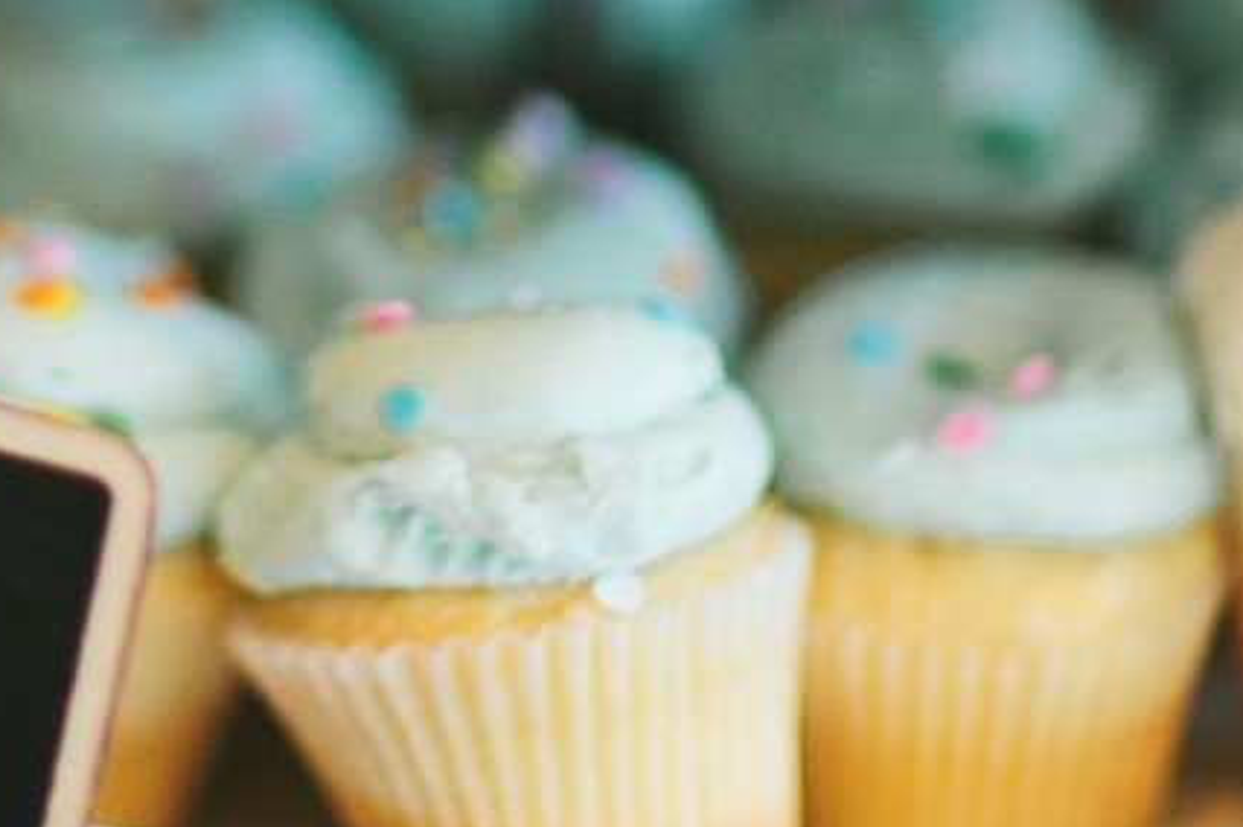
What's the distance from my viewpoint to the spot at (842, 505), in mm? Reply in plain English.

I'd estimate 501mm.

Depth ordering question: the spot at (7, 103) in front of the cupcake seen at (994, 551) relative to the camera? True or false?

false

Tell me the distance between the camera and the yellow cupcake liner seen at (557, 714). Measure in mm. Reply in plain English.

The camera is 484mm from the yellow cupcake liner seen at (557, 714).

